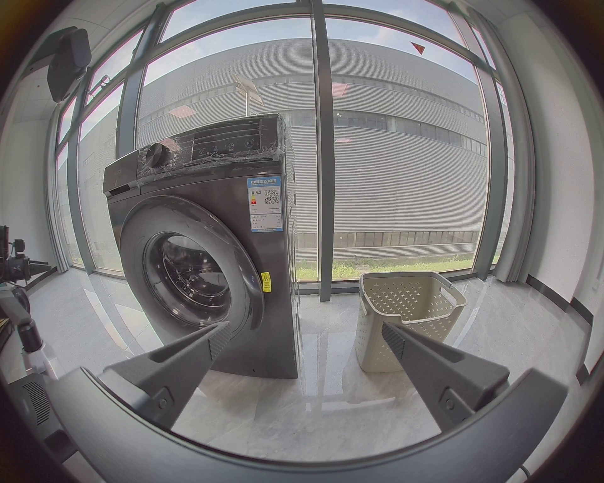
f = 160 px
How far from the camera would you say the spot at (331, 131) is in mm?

701 millimetres.

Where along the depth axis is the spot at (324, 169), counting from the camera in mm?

763 millimetres.

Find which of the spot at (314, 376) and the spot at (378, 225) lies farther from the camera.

The spot at (378, 225).

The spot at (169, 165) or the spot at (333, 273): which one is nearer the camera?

The spot at (169, 165).

